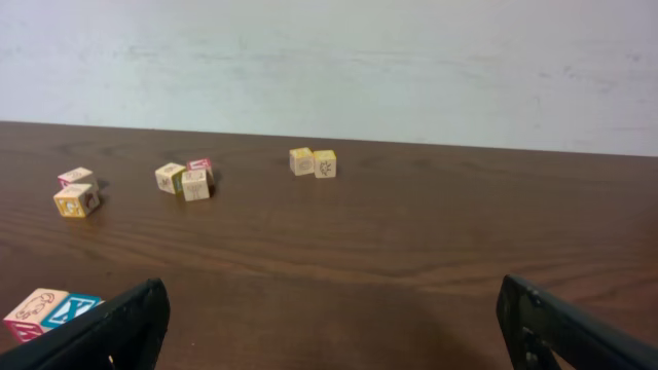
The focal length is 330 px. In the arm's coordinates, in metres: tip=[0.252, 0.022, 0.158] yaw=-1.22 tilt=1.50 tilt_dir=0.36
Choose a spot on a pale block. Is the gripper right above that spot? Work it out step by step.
Pale block: pixel (300, 154)
Spot straight below the gripper: below the image
Offset right in the image ~ -0.042 m
Offset up in the image ~ 0.380 m
Image right, in the arm's axes = (cos(yaw), sin(yaw)) = (cos(-1.22), sin(-1.22)) = (0.344, -0.939)
Image up, in the arm's axes = (-sin(yaw), cos(yaw)) = (0.939, 0.344)
Move = offset right * image right + offset up * image up = -0.042 * (0.344, -0.939) + 0.380 * (0.939, 0.344) = (0.342, 0.170) m
Goal = tip + move = (0.252, 0.022) + (0.342, 0.170) = (0.594, 0.192) m
Distance to move = sqrt(0.342**2 + 0.170**2) = 0.382 m
Lined up (within 0.02 m)? 0.382 >= 0.02, so no
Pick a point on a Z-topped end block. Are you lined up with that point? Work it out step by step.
Z-topped end block: pixel (76, 199)
Spot straight below the gripper: below the image
Offset right in the image ~ -0.297 m
Offset up in the image ~ 0.261 m
Image right, in the arm's axes = (cos(yaw), sin(yaw)) = (cos(-1.22), sin(-1.22)) = (0.344, -0.939)
Image up, in the arm's axes = (-sin(yaw), cos(yaw)) = (0.939, 0.344)
Move = offset right * image right + offset up * image up = -0.297 * (0.344, -0.939) + 0.261 * (0.939, 0.344) = (0.143, 0.369) m
Goal = tip + move = (0.252, 0.022) + (0.143, 0.369) = (0.395, 0.391) m
Distance to move = sqrt(0.143**2 + 0.369**2) = 0.396 m
Lined up (within 0.02 m)? 0.396 >= 0.02, so no
